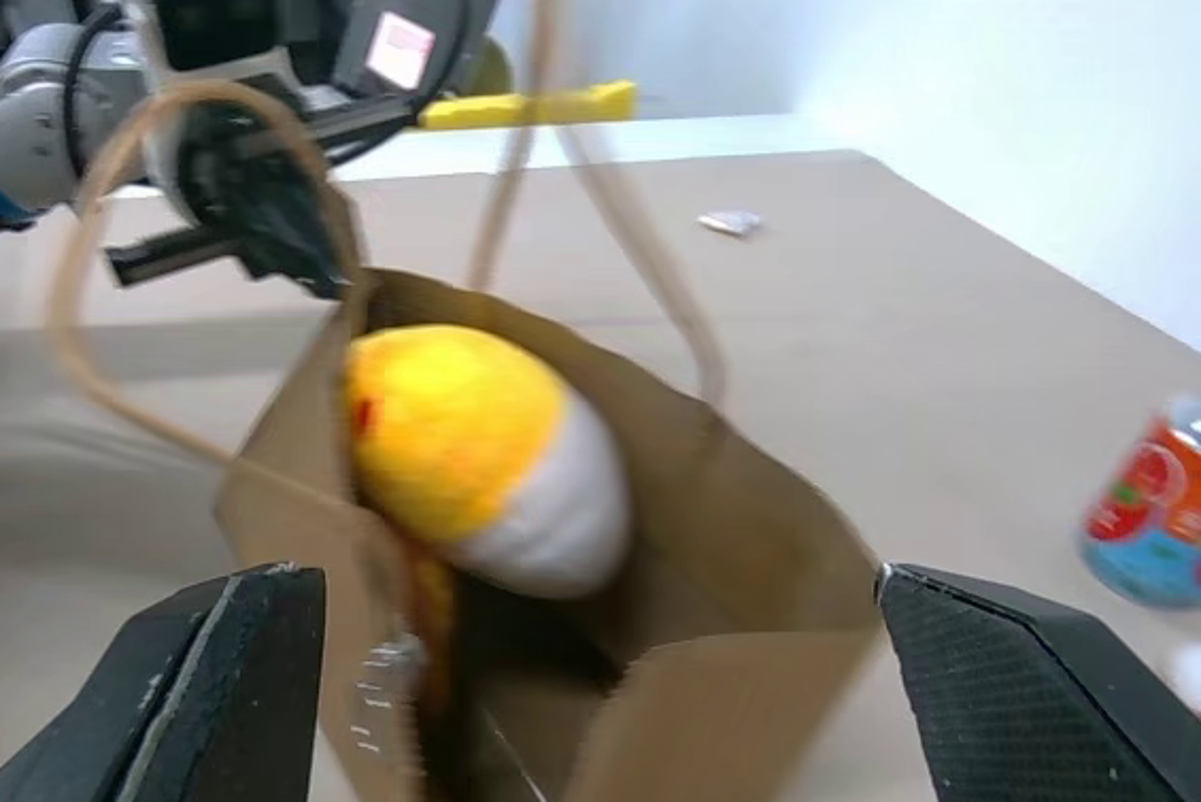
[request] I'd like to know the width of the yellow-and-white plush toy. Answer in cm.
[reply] Roughly 6.5cm.
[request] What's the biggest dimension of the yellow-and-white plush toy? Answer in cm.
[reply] Roughly 9.7cm.
